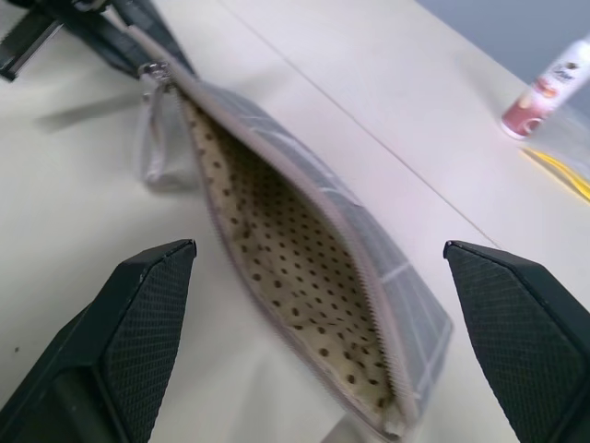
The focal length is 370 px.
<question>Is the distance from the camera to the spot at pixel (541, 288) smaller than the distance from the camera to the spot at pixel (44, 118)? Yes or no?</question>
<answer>Yes.</answer>
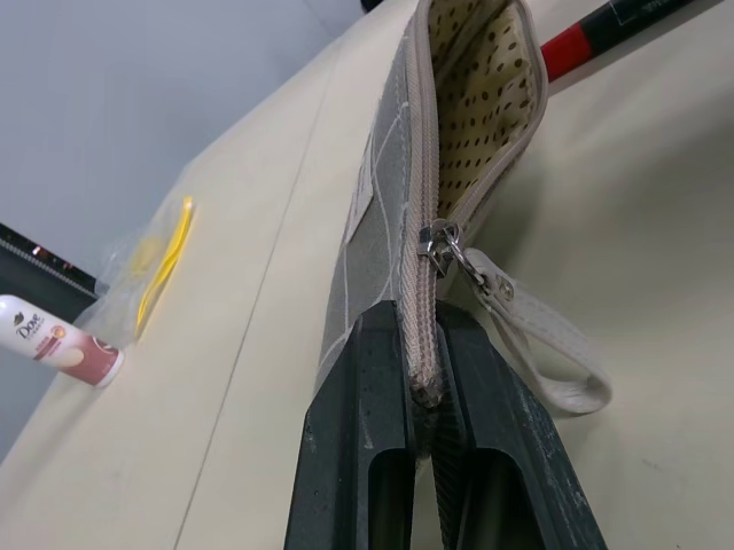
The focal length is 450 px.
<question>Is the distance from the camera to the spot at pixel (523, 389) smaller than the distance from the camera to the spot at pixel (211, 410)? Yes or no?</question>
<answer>Yes.</answer>
